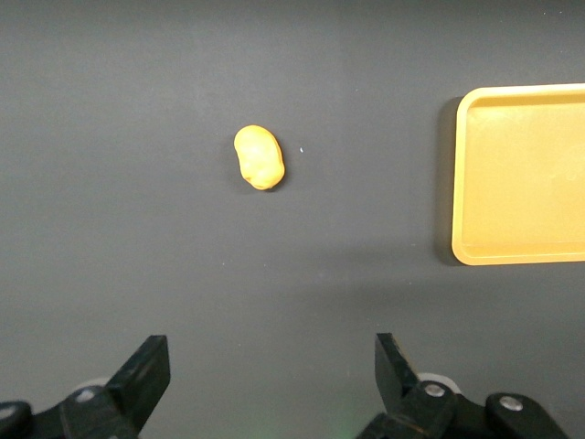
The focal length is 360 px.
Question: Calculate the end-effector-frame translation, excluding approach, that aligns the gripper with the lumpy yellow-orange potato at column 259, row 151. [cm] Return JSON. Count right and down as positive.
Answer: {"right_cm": -4.1, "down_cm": -13.3}

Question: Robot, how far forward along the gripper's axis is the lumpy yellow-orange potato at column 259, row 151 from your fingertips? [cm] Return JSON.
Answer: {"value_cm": 34.2}

